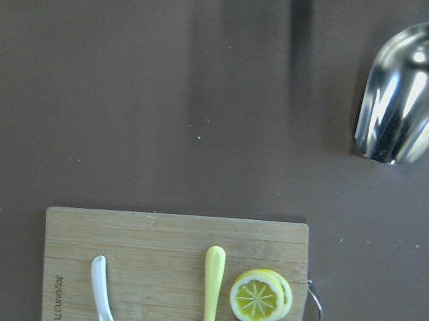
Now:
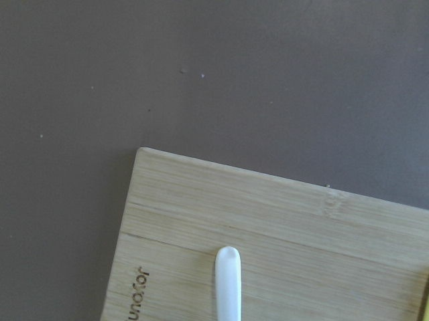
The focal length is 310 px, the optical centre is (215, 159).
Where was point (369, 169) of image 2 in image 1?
[174, 198]
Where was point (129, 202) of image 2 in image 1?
[46, 239]
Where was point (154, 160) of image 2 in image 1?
[55, 213]
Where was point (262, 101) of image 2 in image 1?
[111, 169]
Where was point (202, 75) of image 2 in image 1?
[79, 160]
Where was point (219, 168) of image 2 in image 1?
[89, 212]
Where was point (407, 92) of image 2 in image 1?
[187, 150]
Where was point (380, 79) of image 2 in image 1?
[171, 145]
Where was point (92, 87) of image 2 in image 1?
[23, 177]
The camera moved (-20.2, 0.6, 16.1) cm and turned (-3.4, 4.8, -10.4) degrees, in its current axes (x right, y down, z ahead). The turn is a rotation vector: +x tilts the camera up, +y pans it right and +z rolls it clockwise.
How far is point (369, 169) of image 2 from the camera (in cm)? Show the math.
Same point in image 1: (174, 198)
Lens distortion: small
With the camera's turn undone = (174, 198) rotated by (3.4, -4.8, 10.4) degrees = (143, 170)
Parallax in x = 143 − 369 = -226 px
Pixels from centre = 143 − 215 = -72 px
Depth = (focal length × move right − pixels from centre × move ahead) ÷ parallax = (310 × (-20.2) − (-72) × 16.1) ÷ (-226) = (-6262 − (-1159.2)) ÷ (-226) = -5102.8 ÷ (-226) = 22.6 cm
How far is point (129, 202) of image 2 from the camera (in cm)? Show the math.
Same point in image 1: (46, 239)
Lens distortion: small
With the camera's turn undone = (46, 239) rotated by (3.4, -4.8, 10.4) degrees = (2, 188)
Parallax in x = 2 − 129 = -127 px
Pixels from centre = 2 − 215 = -213 px
Depth = (focal length × move right − pixels from centre × move ahead) ÷ parallax = (310 × (-20.2) − (-213) × 16.1) ÷ (-127) = (-6262 − (-3429.3)) ÷ (-127) = -2832.7 ÷ (-127) = 22.3 cm
